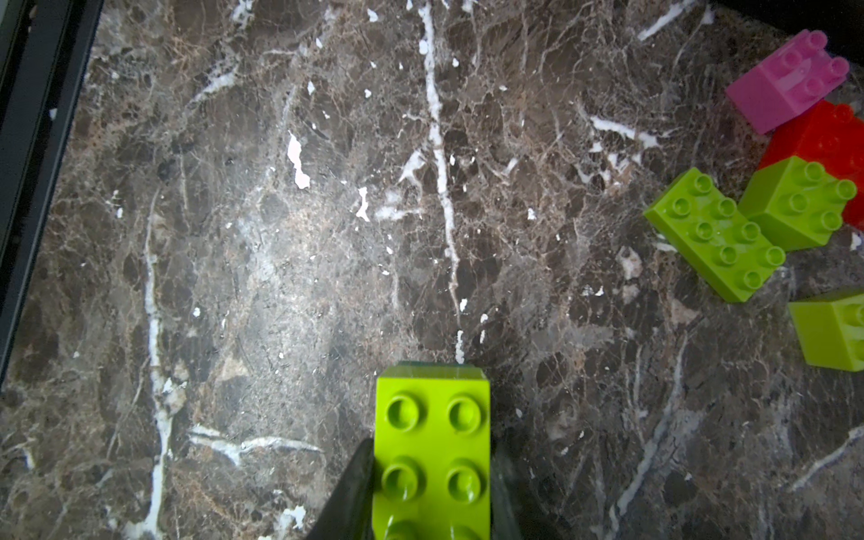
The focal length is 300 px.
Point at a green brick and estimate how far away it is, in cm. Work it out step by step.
Pixel: (430, 497)
Edges: (374, 451), (489, 451)
Apparent size = 489 − 374 = 115 px
Real size ≈ 3.0 cm
Depth = focal length × real size / apparent size = 300 × 3.0 / 115 = 7.8 cm
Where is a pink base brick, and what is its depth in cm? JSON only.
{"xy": [772, 83], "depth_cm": 15.3}
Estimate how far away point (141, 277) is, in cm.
17.1
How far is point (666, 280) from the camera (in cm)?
16.5
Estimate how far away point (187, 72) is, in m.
0.18
